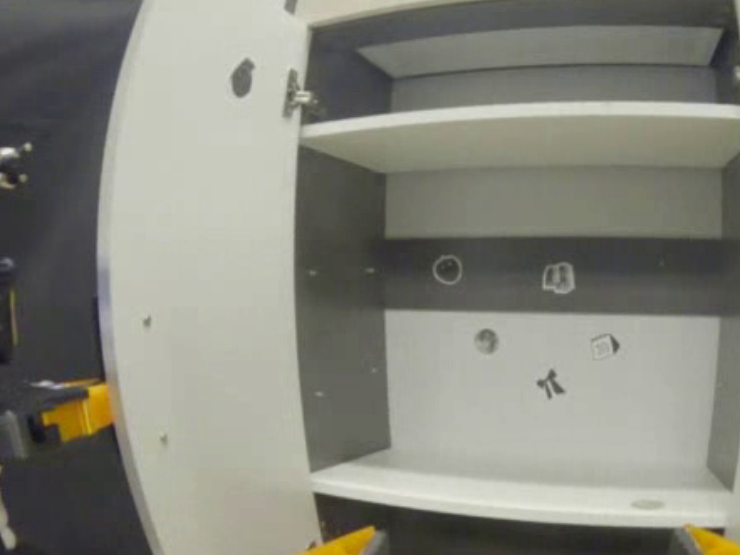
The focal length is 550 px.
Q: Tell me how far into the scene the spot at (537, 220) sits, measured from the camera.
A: 80.3 cm
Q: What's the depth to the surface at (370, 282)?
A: 85.5 cm
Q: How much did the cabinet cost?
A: I can't tell the cabinet's price from the photo.
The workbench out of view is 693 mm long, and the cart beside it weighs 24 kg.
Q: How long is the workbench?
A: 693 mm
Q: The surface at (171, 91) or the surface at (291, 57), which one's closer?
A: the surface at (171, 91)
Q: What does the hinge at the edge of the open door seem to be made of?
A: It seems to be made of metal.
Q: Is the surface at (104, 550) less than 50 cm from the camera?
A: no
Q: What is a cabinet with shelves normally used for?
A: It is normally used for storing things.
